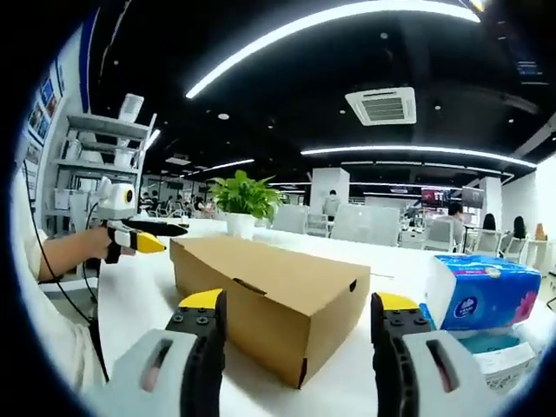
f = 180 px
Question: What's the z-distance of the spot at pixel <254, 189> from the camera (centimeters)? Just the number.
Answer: 84.9

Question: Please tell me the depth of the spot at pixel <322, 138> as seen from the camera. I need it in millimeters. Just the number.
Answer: 3634

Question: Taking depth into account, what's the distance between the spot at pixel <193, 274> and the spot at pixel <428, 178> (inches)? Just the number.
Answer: 247.3

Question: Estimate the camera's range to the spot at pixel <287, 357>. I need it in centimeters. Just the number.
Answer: 11.3

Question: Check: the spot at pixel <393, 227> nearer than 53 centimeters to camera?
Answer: no

